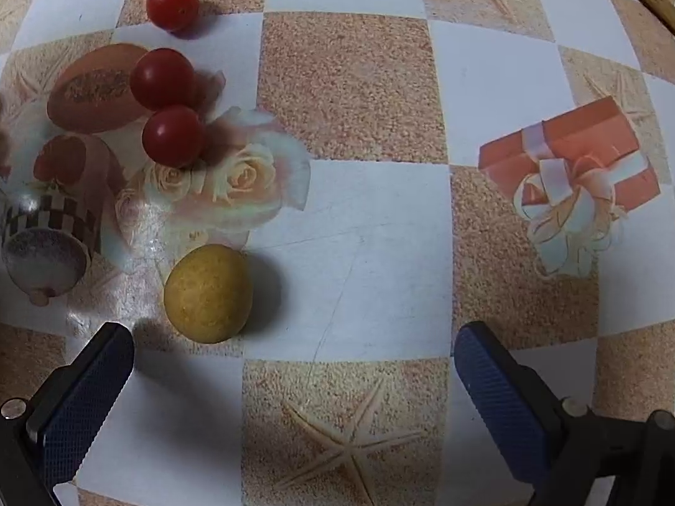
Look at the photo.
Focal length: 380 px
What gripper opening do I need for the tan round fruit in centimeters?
2.4 cm
